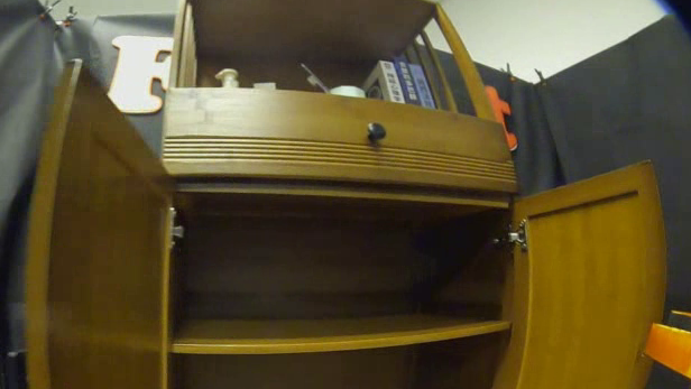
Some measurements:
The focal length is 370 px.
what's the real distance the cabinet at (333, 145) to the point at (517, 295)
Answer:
38.7cm
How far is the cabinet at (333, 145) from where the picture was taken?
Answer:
46.2cm
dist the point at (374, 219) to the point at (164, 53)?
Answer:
73.7cm
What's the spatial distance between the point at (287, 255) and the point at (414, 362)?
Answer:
43.3cm
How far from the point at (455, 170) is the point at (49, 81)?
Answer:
96.7cm
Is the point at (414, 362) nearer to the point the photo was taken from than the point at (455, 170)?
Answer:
no
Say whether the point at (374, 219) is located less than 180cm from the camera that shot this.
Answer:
yes
